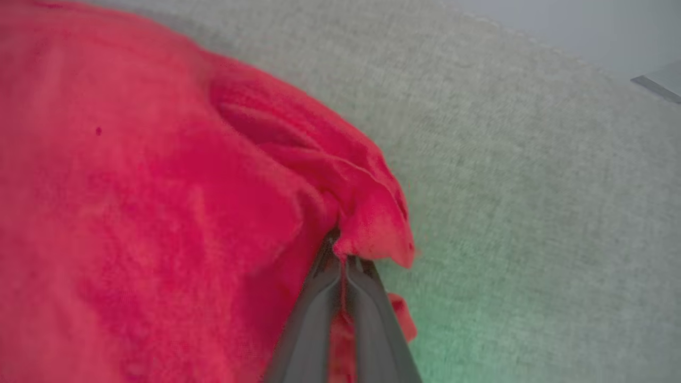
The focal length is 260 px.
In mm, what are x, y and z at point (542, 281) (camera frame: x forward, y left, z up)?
(110, -87, -38)

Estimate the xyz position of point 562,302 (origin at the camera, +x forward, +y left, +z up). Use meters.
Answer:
(0.111, -0.097, -0.048)

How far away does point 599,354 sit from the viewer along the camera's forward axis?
0.109m

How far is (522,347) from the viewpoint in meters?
0.108

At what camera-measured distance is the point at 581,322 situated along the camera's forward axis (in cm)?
11.1

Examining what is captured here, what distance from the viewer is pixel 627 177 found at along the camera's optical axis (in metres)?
0.116

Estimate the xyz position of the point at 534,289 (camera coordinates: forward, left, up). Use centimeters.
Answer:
(11.0, -8.3, -4.1)

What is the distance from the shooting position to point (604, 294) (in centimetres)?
11.2

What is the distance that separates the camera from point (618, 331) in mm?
111

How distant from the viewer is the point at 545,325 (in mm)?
110

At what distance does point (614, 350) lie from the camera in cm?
10.9

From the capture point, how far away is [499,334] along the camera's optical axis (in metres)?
0.108
